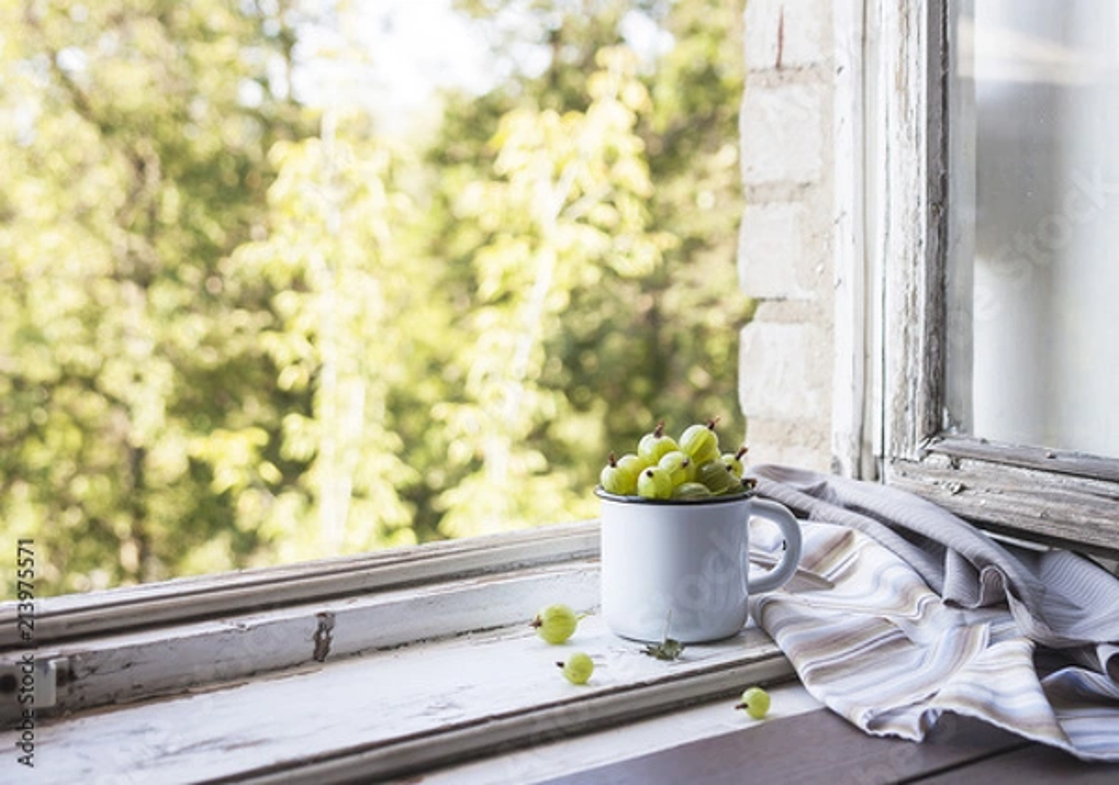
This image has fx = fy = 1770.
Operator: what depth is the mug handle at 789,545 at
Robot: 104.1 cm
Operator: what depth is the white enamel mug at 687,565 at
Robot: 99.9 cm
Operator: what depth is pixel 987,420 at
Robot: 113.4 cm
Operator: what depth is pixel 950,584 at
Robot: 103.2 cm
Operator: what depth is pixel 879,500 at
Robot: 112.1 cm
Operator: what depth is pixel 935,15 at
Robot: 113.0 cm
